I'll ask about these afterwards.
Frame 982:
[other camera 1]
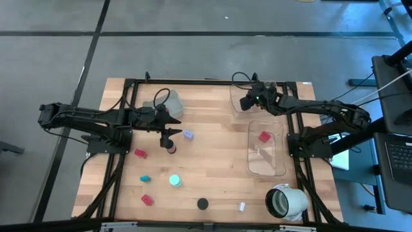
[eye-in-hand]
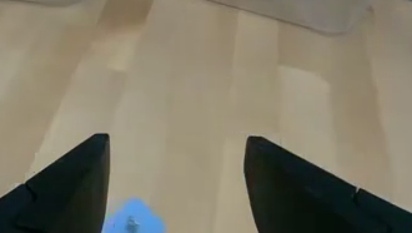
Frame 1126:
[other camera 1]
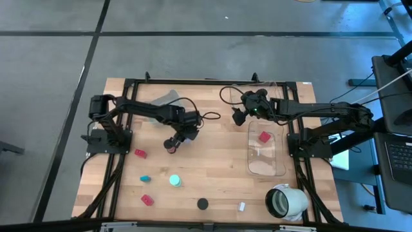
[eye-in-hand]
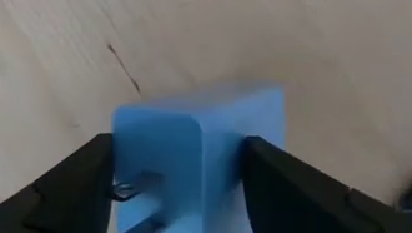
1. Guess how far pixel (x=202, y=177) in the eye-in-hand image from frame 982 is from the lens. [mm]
Approximately 320 mm.
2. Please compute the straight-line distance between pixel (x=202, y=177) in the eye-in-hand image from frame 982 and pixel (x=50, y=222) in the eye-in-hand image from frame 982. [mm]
The distance is about 263 mm.
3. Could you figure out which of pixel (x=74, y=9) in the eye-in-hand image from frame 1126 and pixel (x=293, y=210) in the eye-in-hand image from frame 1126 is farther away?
Pixel (x=74, y=9) in the eye-in-hand image from frame 1126 is farther.
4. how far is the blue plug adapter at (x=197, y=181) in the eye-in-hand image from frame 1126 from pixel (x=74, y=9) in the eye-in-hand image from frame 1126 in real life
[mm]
approx 80 mm
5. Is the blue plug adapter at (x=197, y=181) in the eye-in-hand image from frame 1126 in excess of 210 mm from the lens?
No.
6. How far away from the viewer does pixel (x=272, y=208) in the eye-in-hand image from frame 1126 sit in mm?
Depth: 90 mm.
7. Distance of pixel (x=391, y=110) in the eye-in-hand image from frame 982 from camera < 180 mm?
No.
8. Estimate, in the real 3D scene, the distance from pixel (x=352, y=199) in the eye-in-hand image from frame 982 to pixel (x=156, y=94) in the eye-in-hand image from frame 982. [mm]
292 mm
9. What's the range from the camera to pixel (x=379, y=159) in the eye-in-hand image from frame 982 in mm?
Approximately 372 mm.
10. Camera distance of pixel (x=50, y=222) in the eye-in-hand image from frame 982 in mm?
The depth is 60 mm.
